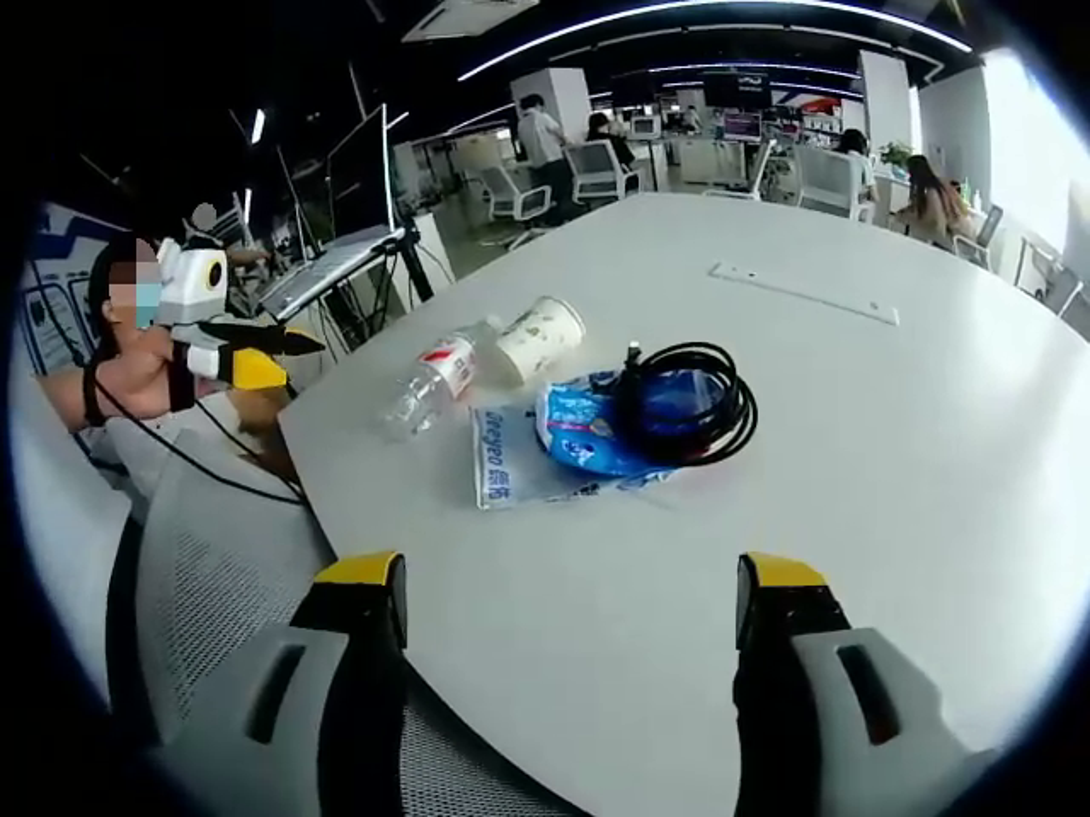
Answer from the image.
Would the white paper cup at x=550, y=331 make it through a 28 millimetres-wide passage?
No
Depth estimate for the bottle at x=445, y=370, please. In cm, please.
About 33.7 centimetres
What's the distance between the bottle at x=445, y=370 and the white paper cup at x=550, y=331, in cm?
About 10.9 centimetres
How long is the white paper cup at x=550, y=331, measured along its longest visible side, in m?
About 0.083 metres
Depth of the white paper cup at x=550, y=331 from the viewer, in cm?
About 34.0 centimetres
